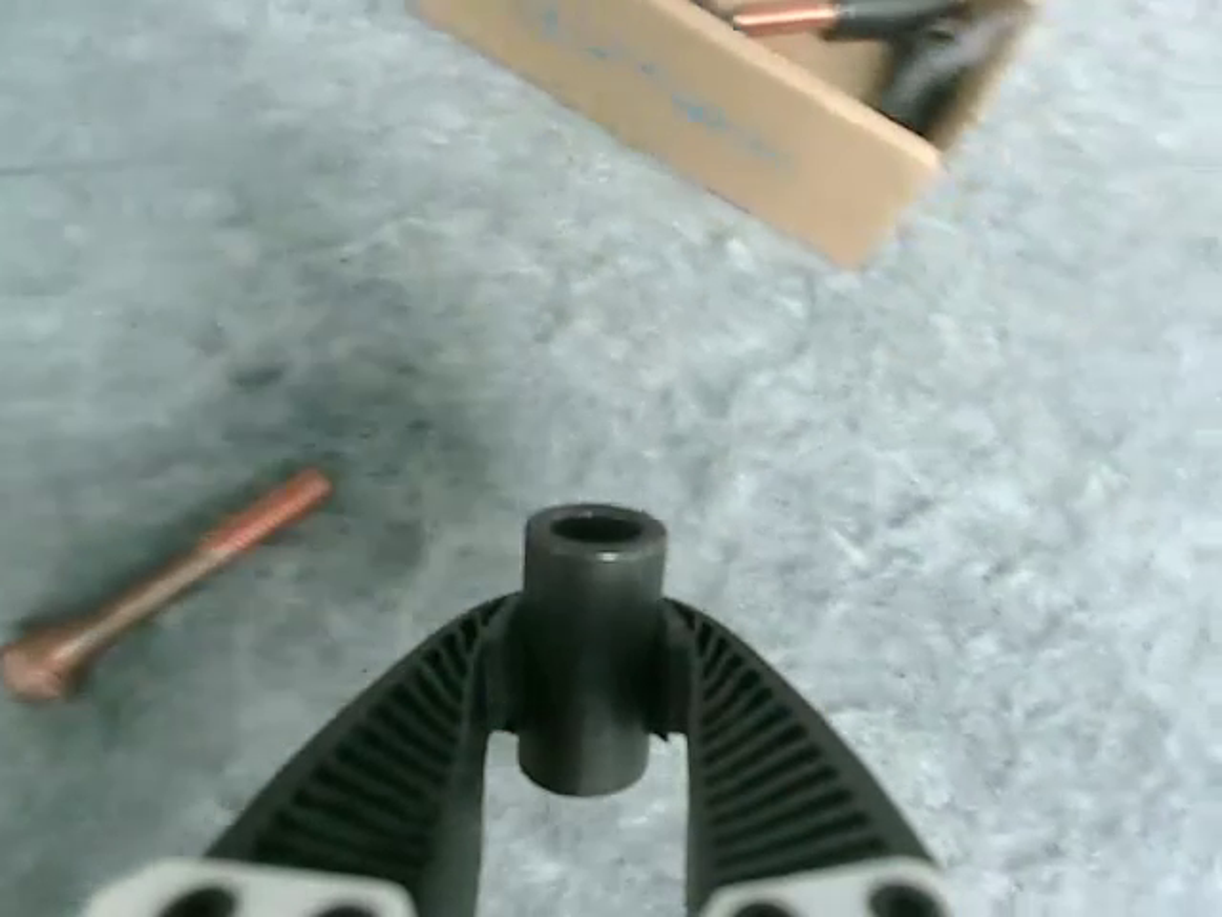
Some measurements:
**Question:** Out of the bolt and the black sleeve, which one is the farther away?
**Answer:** The bolt

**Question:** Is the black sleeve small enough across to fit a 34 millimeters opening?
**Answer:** Yes

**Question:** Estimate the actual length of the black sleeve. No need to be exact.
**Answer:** 40 millimeters

